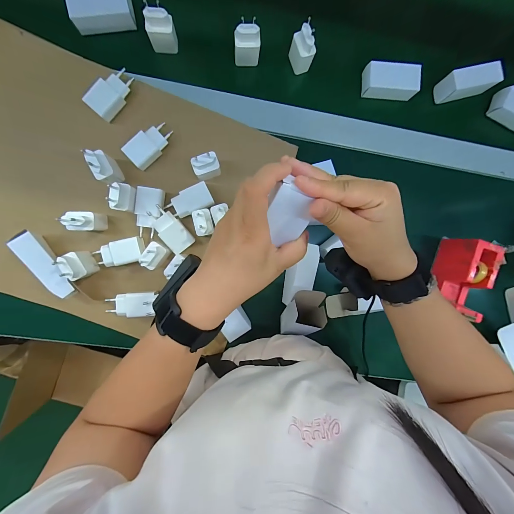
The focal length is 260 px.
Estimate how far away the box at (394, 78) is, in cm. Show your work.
Edges: (361, 78), (421, 83)
Actual size: about 10.4 cm
Apparent size = sqrt((421 - 361)^2 + (83 - 78)^2) = 60 px
Depth = focal length * actual size / apparent size = 260 * 10.4 / 60 = 45.1 cm
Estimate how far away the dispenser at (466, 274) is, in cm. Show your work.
Edges: (498, 245), (468, 320)
Actual size: about 14.0 cm
Apparent size = sqrt((498 - 468)^2 + (320 - 245)^2) = 81 px
Depth = focal length * actual size / apparent size = 260 * 14.0 / 81 = 44.9 cm
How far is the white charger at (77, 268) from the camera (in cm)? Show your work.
Edges: (60, 274), (95, 259)
Actual size: about 5.7 cm
Apparent size = sqrt((95 - 60)^2 + (274 - 259)^2) = 38 px
Depth = focal length * actual size / apparent size = 260 * 5.7 / 38 = 39.0 cm
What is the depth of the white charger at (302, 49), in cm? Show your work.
Edges: (310, 17), (294, 74)
Actual size: about 9.6 cm
Apparent size = sqrt((310 - 294)^2 + (74 - 17)^2) = 59 px
Depth = focal length * actual size / apparent size = 260 * 9.6 / 59 = 42.3 cm
